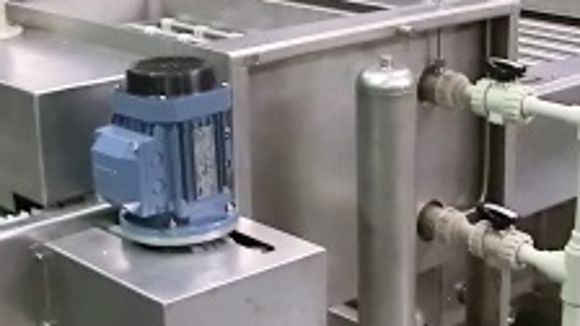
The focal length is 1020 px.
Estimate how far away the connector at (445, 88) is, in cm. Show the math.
Opposite edges: (418, 85), (471, 85)
True size: about 9.0 cm
Apparent size = 471 - 418 = 53 px
Distance from the camera = focal length * true size / apparent size = 1020 * 9.0 / 53 = 173.2 cm
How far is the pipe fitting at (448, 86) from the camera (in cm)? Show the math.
Opposite edges: (418, 85), (470, 85)
True size: about 9.0 cm
Apparent size = 470 - 418 = 52 px
Distance from the camera = focal length * true size / apparent size = 1020 * 9.0 / 52 = 176.5 cm
